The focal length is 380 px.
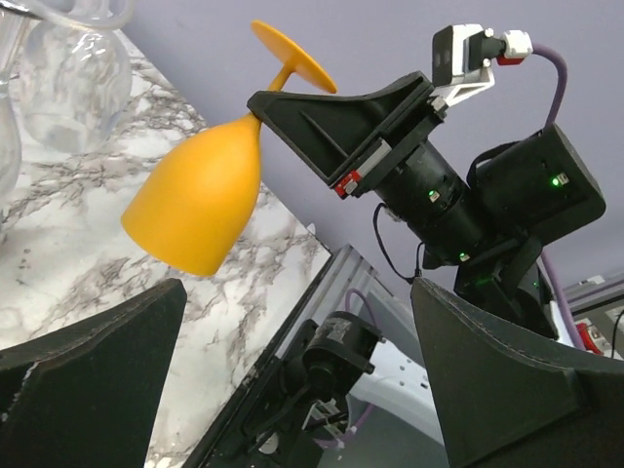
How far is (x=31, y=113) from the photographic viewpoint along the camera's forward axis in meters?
0.28

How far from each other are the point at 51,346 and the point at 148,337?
0.114ft

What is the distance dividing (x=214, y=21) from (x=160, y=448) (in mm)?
621

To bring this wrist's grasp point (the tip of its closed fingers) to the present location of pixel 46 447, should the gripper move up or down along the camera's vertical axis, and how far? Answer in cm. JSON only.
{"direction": "down", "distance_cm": 2.1}

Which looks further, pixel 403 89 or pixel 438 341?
pixel 403 89

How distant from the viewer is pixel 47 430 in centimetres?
7.3

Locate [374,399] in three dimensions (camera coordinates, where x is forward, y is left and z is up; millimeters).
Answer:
(420, -66, -177)

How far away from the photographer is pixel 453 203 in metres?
0.29

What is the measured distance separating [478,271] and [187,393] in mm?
338

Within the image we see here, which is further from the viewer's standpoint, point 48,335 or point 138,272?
point 138,272

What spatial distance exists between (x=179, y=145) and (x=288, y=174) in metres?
0.46

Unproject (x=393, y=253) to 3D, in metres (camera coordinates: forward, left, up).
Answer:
(0.734, -0.150, -0.029)

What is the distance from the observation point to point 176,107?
2.132 ft

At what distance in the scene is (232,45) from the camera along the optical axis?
2.085ft

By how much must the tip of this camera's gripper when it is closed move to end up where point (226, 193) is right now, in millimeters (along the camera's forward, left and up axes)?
(112, 54, 50)

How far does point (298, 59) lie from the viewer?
0.25 meters

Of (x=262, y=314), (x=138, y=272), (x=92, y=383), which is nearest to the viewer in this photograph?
(x=92, y=383)

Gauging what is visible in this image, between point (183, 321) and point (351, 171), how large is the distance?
1.030 feet

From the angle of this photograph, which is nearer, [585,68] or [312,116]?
[312,116]

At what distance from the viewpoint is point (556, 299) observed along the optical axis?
33.4 centimetres

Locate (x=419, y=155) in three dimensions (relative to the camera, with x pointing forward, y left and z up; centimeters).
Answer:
(26.9, -7.4, 5.9)

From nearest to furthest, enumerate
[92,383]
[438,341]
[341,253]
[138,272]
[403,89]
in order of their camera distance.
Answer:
[92,383] → [438,341] → [403,89] → [138,272] → [341,253]

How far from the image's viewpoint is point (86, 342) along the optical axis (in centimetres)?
8.6

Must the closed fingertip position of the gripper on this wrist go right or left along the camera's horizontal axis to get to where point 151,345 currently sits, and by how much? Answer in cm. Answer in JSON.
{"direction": "left", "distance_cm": 4.4}

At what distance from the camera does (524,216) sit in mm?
276

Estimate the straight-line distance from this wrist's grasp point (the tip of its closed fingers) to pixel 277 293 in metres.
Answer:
0.45

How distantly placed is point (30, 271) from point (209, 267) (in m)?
0.24
